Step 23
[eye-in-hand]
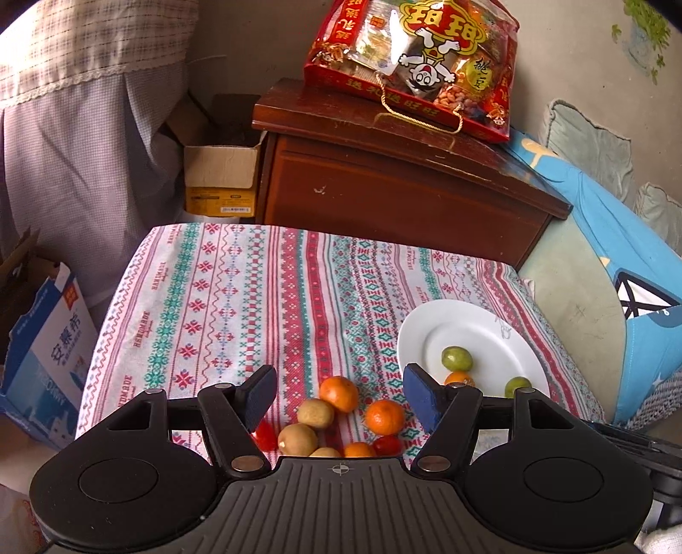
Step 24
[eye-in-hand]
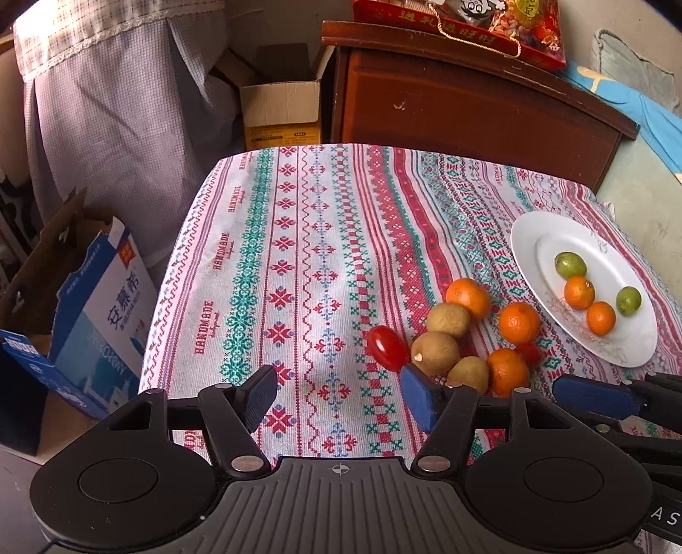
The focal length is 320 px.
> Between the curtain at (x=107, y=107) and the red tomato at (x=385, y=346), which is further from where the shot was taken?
That's the curtain.
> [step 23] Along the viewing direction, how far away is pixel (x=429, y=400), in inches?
Roughly 4 inches from the viewpoint.
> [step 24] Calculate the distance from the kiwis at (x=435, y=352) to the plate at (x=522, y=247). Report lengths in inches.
Straight line: 7 inches.
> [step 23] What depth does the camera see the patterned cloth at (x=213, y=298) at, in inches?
The patterned cloth at (x=213, y=298) sits about 12 inches away.
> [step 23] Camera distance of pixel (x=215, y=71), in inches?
Pixel (x=215, y=71) sits about 22 inches away.
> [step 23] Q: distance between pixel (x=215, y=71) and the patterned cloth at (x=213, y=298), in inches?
About 24 inches.
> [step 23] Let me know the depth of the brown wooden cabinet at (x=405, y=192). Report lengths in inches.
Roughly 16 inches from the viewpoint.
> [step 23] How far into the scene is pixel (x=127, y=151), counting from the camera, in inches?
Close to 14 inches.
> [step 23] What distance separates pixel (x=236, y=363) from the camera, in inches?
That's 10 inches.
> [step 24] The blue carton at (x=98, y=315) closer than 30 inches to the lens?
yes
